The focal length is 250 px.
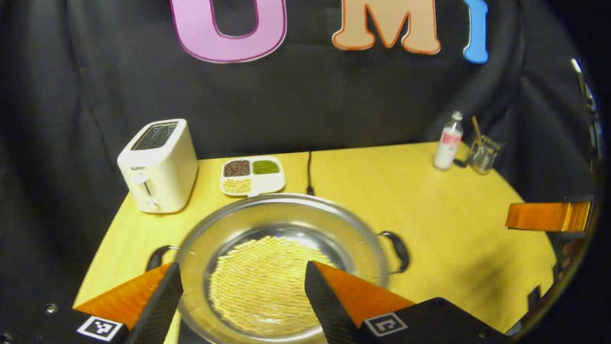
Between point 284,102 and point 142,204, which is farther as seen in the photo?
point 284,102

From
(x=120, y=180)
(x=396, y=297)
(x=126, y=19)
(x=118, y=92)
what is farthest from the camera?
(x=120, y=180)

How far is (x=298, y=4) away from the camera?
43.2cm

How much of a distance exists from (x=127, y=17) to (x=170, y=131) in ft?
1.18

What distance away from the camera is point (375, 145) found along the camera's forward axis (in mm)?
774

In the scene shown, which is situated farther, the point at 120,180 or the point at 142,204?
the point at 120,180

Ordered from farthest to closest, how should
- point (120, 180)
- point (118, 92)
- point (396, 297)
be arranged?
1. point (120, 180)
2. point (118, 92)
3. point (396, 297)

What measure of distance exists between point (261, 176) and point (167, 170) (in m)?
0.23

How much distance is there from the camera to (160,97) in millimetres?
516

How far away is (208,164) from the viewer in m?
0.64

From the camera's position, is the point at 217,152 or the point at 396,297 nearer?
the point at 396,297

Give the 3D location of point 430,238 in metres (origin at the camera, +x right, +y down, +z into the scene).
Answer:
(0.283, 0.159, 0.469)

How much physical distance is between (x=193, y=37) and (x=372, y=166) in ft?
1.97

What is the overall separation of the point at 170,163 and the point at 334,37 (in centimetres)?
49.5

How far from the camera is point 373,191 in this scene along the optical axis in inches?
23.49

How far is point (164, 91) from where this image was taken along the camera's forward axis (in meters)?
0.51

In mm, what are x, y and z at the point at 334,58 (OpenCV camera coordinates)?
(88, -313, 547)

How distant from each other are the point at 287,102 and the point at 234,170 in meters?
0.24

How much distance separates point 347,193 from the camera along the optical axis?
1.903ft

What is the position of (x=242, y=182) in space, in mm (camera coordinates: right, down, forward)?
(-148, 28, 563)

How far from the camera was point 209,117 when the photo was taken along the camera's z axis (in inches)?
23.11

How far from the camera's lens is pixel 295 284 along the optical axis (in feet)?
1.10

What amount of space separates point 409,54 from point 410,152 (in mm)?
346
